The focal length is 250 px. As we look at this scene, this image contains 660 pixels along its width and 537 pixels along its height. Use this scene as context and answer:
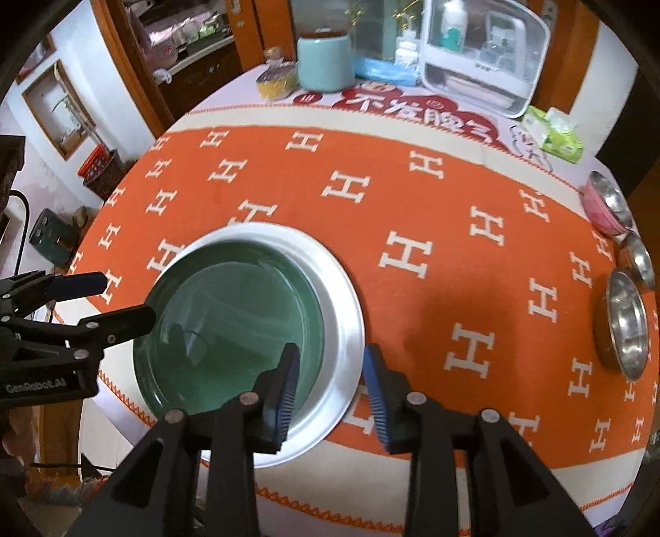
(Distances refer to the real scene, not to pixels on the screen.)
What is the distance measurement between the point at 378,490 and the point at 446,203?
1.003 feet

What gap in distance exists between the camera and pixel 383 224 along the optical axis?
25.8 centimetres

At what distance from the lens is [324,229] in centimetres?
25.9

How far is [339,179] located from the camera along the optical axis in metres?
0.288

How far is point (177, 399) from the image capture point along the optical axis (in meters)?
0.169

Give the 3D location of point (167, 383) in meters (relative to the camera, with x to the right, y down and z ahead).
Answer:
(-0.143, 0.086, 0.174)

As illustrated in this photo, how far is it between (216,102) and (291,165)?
14.64 inches

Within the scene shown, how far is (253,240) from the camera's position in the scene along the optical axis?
0.237 m

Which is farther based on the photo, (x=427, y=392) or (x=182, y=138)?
(x=182, y=138)

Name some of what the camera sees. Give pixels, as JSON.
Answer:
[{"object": "large steel bowl", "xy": [625, 326]}, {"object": "pink bowl", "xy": [604, 210]}, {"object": "small steel bowl", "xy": [639, 258]}]

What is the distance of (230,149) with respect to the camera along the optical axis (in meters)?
0.335

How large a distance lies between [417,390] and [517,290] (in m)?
0.155

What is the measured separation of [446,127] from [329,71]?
0.787 ft

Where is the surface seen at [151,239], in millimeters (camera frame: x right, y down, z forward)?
(-244, -61, 276)

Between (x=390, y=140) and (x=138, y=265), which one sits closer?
(x=138, y=265)

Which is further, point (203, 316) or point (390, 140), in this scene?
point (390, 140)

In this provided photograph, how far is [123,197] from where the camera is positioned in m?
0.327

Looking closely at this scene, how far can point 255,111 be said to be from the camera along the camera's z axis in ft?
1.259
